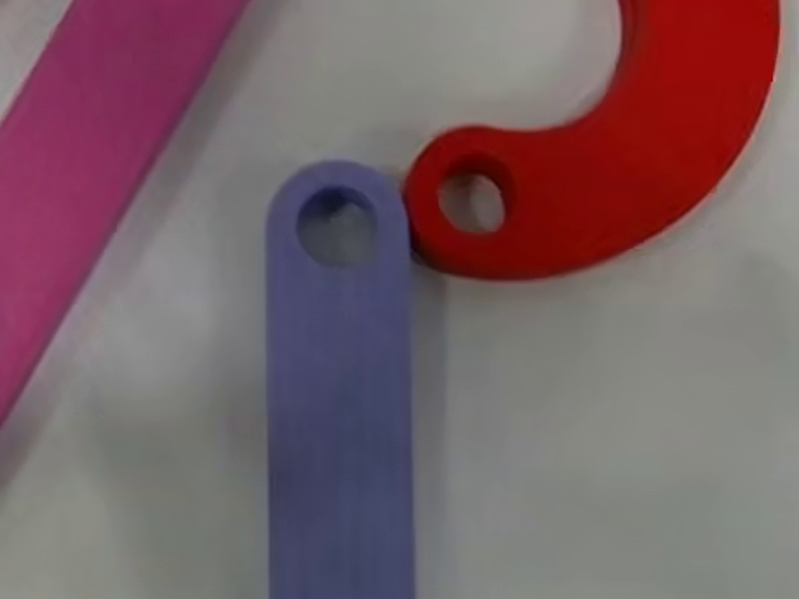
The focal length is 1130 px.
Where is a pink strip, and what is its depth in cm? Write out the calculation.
Location: (129, 54)
Endpoints: (38, 64), (167, 140)
Span in pixels = √((167 − 38)² + (140 − 64)²) = 150 px
Actual span ≈ 1.8 cm
Depth = focal length × actual span ÷ span in pixels = 1130 × 1.8 ÷ 150 = 13.6 cm
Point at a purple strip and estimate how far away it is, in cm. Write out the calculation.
Location: (338, 302)
Endpoints: (269, 519), (412, 517)
Span in pixels = √((412 − 269)² + (519 − 517)²) = 143 px
Actual span ≈ 1.7 cm
Depth = focal length × actual span ÷ span in pixels = 1130 × 1.7 ÷ 143 = 13.4 cm
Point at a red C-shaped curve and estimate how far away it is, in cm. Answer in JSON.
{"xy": [601, 176], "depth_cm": 14.2}
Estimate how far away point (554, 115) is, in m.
0.148
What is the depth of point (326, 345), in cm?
13.7
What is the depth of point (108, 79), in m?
0.137
